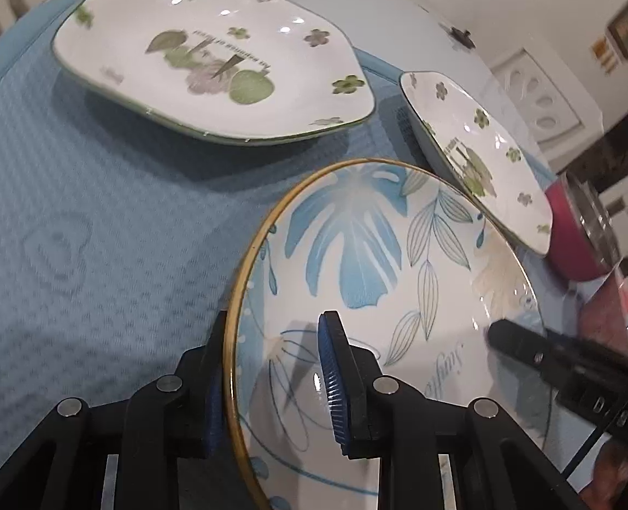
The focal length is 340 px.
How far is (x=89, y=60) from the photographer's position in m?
0.11

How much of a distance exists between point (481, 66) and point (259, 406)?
0.81 m

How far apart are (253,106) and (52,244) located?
0.433 feet

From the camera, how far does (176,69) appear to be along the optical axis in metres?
0.17

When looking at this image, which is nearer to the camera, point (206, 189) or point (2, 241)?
point (2, 241)

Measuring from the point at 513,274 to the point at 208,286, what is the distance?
0.617 feet

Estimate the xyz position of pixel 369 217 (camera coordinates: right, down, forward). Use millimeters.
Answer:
(28, -18, 166)

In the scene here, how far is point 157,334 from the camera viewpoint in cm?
11.1

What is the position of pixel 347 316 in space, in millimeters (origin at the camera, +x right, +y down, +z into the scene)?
(15, 27, 147)

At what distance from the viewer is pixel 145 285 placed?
11.6 cm

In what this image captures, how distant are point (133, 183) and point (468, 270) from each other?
0.19m

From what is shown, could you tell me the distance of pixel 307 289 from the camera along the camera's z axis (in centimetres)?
14.0

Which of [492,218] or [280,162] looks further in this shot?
[492,218]

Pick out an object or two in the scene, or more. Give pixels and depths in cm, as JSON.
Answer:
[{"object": "blue mat", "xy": [6, 252], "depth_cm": 9.0}]

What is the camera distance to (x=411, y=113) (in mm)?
216

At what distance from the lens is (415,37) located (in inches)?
17.48

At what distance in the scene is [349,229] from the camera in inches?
6.20

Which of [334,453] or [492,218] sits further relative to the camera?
[492,218]
